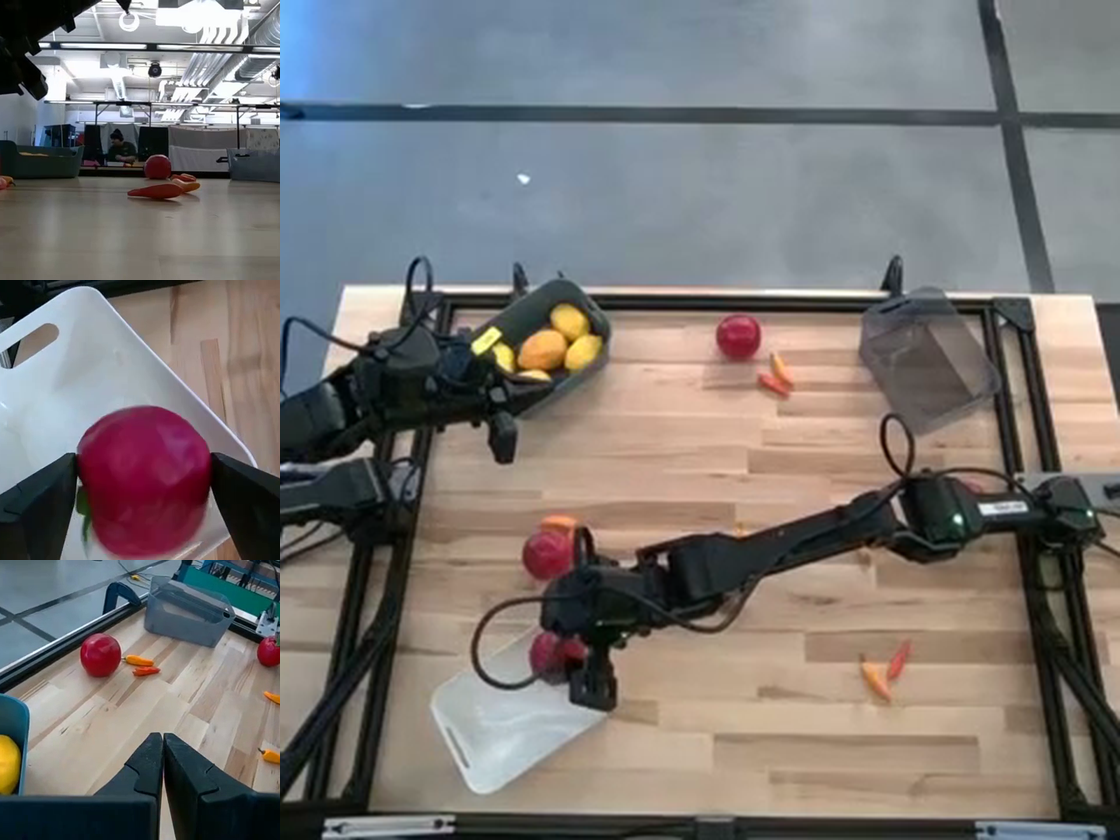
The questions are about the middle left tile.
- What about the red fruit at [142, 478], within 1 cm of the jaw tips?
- no
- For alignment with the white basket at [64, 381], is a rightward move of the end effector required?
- no
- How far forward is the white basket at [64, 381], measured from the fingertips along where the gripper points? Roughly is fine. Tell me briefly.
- The approach depth from the fingertips to the white basket at [64, 381] is about 6 in.
